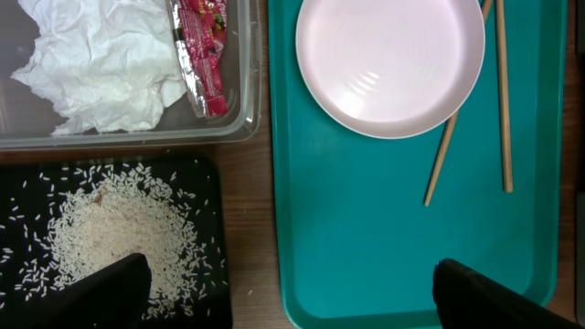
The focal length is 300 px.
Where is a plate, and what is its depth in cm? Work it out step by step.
Position in the image: (390, 51)
Edge pixels: (301, 69), (480, 69)
Size in the image = 480 - 301 = 179 px
True size: about 17.9 cm
Distance = focal length * true size / size in the image = 300 * 17.9 / 179 = 30.0 cm
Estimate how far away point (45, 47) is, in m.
0.26
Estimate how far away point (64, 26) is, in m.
0.26
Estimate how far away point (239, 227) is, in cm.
31.3
